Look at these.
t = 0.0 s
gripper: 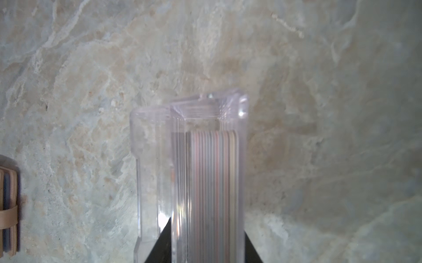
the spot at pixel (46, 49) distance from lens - 16.4cm.
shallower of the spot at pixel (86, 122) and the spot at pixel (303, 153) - The spot at pixel (303, 153).
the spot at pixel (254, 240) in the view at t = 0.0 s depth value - 11.8cm.
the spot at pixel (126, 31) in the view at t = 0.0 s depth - 13.8cm.
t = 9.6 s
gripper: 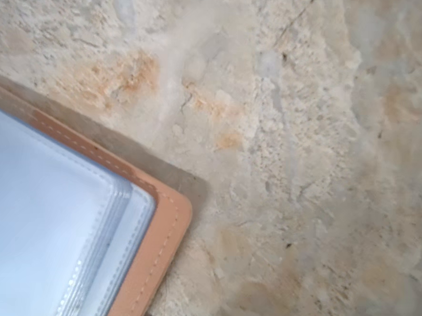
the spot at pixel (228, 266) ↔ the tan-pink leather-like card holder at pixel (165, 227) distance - 2.3cm.
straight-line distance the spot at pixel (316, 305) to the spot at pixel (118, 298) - 6.3cm.
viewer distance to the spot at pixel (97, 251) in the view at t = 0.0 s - 16.0cm.
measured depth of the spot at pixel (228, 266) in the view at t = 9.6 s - 10.1cm.
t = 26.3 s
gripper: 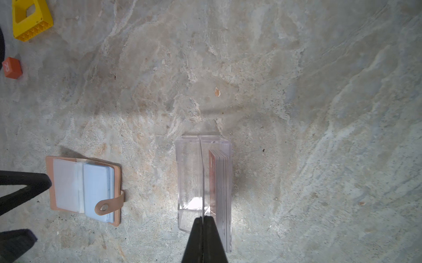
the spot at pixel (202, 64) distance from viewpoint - 20.2cm.
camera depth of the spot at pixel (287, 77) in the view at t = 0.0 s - 10.7cm.
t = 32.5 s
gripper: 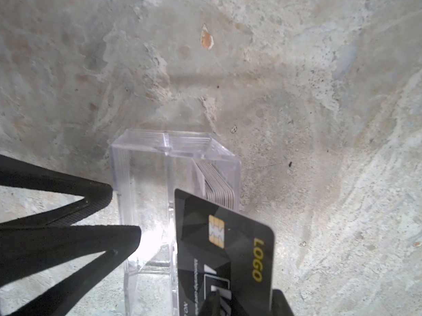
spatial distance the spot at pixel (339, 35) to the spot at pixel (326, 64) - 1.7cm.
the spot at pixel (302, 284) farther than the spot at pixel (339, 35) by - 3.3cm.
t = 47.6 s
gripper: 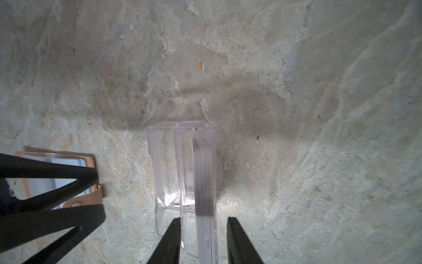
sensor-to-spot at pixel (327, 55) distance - 12.8cm.
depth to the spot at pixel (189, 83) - 16.4cm.
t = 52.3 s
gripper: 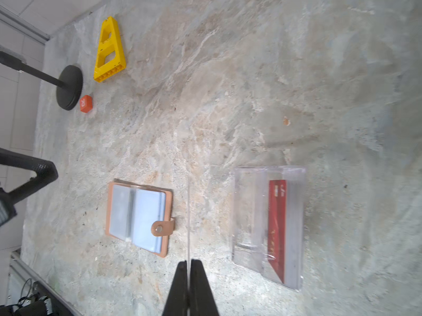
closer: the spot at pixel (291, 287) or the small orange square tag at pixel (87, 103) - The spot at pixel (291, 287).
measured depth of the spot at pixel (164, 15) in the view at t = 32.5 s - 15.4cm.
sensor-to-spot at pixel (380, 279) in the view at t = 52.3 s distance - 18.7cm.
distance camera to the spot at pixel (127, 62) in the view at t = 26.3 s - 23.9cm.
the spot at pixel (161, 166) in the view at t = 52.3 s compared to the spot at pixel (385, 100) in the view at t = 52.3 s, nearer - The spot at pixel (385, 100) in the view at t = 52.3 s.
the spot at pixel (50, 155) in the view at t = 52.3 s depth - 49.6cm.
